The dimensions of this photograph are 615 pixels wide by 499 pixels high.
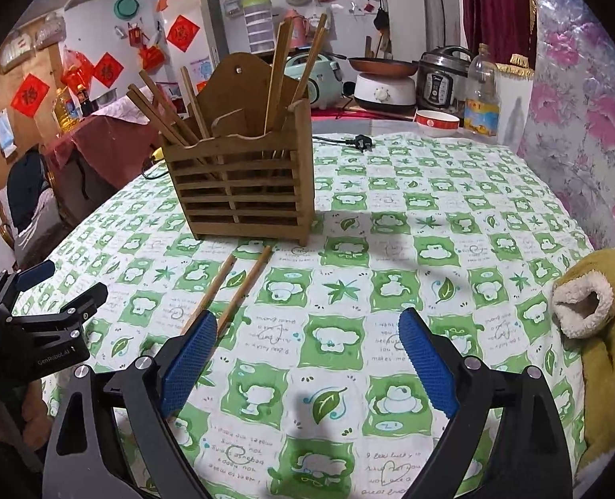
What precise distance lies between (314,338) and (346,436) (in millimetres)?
76

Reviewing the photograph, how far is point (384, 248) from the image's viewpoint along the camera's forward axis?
23.2 centimetres

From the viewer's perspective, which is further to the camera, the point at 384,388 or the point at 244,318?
the point at 244,318

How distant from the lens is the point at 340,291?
19.9 centimetres

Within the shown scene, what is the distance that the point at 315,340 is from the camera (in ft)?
0.553

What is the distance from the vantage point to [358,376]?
0.473ft

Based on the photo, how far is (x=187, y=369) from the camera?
76 mm

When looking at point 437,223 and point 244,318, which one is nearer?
point 244,318

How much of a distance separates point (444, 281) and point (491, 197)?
21.0 centimetres

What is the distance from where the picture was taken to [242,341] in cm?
17.3

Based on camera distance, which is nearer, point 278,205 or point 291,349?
point 291,349

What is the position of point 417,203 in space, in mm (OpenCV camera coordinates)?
(139, -58, 286)

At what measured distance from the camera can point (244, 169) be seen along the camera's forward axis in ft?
0.675

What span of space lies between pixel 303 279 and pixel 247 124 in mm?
171

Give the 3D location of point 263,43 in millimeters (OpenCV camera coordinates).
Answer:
(-370, -1724, 1497)

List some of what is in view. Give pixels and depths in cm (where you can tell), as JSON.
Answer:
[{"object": "green-and-white tablecloth", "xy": [388, 245], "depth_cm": 23.5}, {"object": "plug", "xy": [358, 142], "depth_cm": 44.3}, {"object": "fleece-lined sleeve", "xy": [587, 309]}, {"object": "slatted wooden utensil holder", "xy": [244, 193], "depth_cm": 22.6}]

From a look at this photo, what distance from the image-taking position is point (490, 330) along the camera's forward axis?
0.147 metres

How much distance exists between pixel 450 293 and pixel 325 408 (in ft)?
0.446
